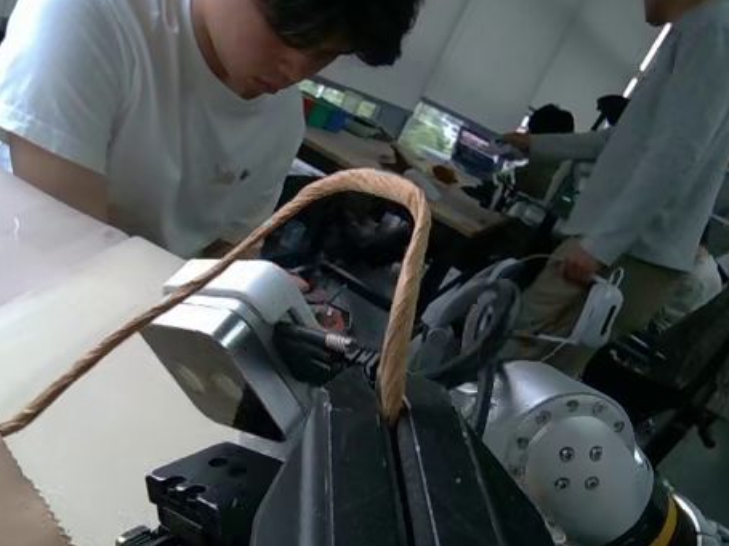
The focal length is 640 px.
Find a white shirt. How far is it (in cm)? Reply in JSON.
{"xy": [101, 79], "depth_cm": 65.5}
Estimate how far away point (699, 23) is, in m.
1.124
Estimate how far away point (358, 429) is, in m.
0.074
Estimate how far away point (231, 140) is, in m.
0.768
